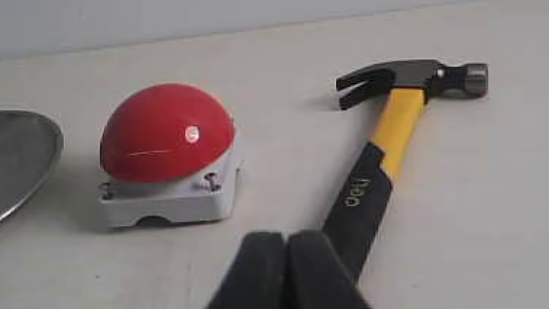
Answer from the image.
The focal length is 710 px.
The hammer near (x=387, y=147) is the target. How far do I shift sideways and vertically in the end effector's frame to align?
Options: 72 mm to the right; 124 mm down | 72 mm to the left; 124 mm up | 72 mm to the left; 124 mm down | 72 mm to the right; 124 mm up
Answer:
72 mm to the right; 124 mm down
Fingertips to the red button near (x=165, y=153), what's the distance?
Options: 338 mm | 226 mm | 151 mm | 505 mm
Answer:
338 mm
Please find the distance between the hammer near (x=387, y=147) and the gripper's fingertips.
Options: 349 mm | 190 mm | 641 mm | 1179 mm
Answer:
349 mm
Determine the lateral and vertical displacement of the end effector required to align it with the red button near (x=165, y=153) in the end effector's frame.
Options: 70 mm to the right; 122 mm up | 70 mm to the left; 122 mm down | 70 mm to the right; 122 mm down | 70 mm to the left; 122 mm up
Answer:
70 mm to the left; 122 mm down
